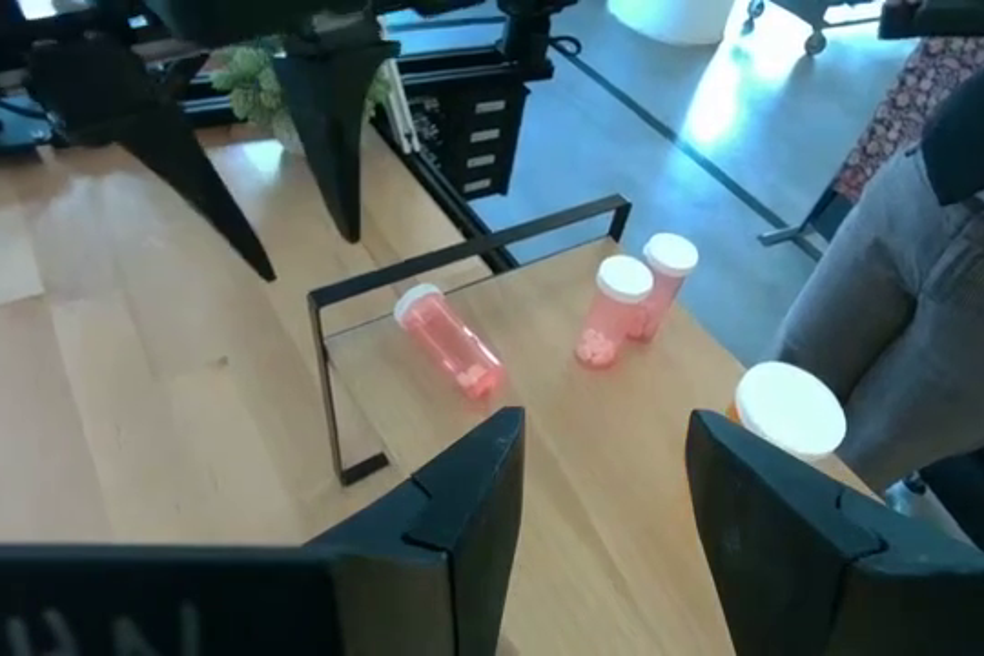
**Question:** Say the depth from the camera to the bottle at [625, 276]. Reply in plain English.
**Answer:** 0.323 m or so.

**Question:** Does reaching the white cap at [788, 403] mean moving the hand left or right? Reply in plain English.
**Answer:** My answer: right.

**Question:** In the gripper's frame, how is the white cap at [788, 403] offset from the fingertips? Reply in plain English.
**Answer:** Go 0.086 m to the right, 0.055 m down and 0.125 m forward.

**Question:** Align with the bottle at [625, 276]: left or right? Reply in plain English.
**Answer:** My answer: right.

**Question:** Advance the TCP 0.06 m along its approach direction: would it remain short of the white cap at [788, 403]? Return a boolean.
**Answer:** True

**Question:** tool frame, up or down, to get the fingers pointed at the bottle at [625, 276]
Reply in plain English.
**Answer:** To aim directly at the bottle at [625, 276], the end effector must shift, in its own frame, down.

